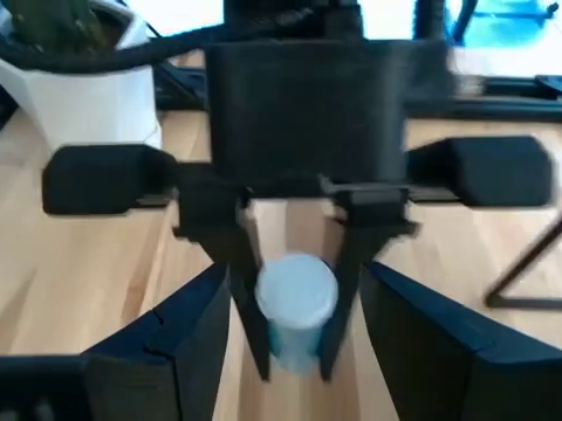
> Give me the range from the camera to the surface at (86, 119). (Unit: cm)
Approximately 33.6 cm.
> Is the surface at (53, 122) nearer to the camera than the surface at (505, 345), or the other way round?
The surface at (505, 345).
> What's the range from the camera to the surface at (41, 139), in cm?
Approximately 43.5 cm.
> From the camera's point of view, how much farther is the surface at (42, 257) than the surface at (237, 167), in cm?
Approximately 24.0 cm.
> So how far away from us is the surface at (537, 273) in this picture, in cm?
Approximately 35.1 cm.
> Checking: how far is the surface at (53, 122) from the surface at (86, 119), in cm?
Approximately 2.7 cm.
